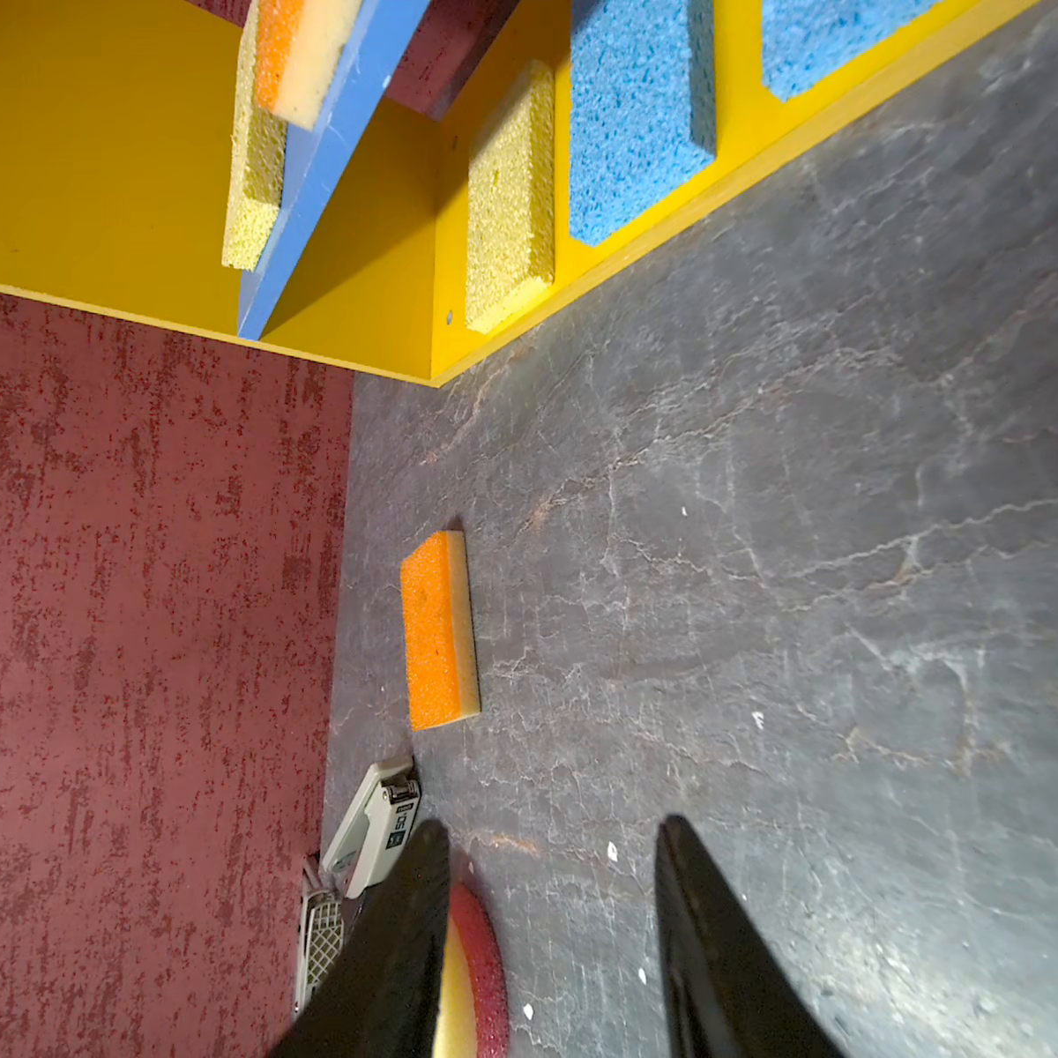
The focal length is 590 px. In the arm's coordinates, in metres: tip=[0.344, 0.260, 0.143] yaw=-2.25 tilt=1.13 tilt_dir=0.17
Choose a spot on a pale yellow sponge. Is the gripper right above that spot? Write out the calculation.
Pale yellow sponge: pixel (262, 134)
Spot straight below the gripper: (945, 765)
Error right in the picture ≈ -0.179 m
Error up in the picture ≈ 0.236 m
Picture right, in the arm's axes = (cos(yaw), sin(yaw)) = (cos(-2.25), sin(-2.25)) = (-0.628, -0.778)
Picture up, in the arm's axes = (-sin(yaw), cos(yaw)) = (0.778, -0.628)
Move = error right × picture right + error up × picture up = -0.179 × (-0.628, -0.778) + 0.236 × (0.778, -0.628) = (0.296, -0.009) m
Target = tip + move = (0.344, 0.260) + (0.296, -0.009) = (0.640, 0.251) m
Length of the move = √(0.296² + (-0.009)²) = 0.296 m
Lined up (within 0.02 m)? 0.296 ≥ 0.02, so no
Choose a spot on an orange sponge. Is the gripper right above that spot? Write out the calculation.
Orange sponge: pixel (432, 575)
Spot straight below the gripper: (945, 765)
Error right in the picture ≈ -0.299 m
Error up in the picture ≈ 0.067 m
Picture right, in the arm's axes = (cos(yaw), sin(yaw)) = (cos(-2.25), sin(-2.25)) = (-0.628, -0.778)
Picture up, in the arm's axes = (-sin(yaw), cos(yaw)) = (0.778, -0.628)
Move = error right × picture right + error up × picture up = -0.299 × (-0.628, -0.778) + 0.067 × (0.778, -0.628) = (0.240, 0.191) m
Target = tip + move = (0.344, 0.260) + (0.240, 0.191) = (0.584, 0.451) m
Length of the move = √(0.240² + 0.191²) = 0.307 m
Lined up (within 0.02 m)? 0.307 ≥ 0.02, so no
